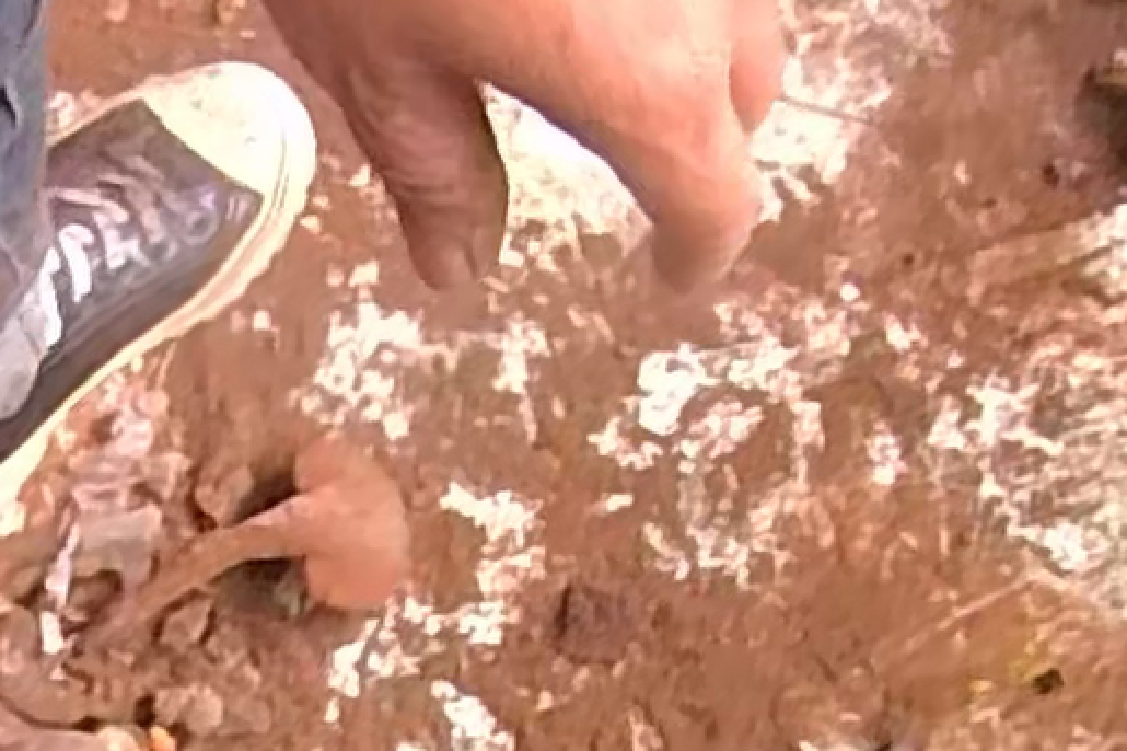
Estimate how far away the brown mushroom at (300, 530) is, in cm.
56.2
